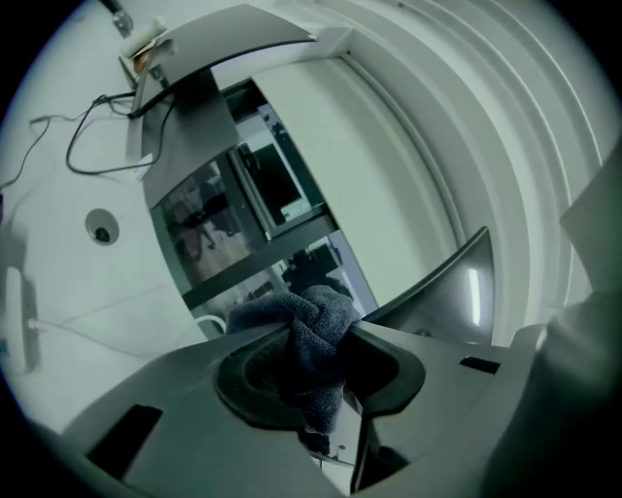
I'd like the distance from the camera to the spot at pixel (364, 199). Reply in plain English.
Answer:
Looking through the camera, the spot at pixel (364, 199) is about 53.9 cm away.
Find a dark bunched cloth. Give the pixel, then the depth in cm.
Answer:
(308, 327), 7.9 cm
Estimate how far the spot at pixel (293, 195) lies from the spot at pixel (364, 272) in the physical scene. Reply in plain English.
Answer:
Going straight from the spot at pixel (364, 272) to the spot at pixel (293, 195) covers 41.1 cm.
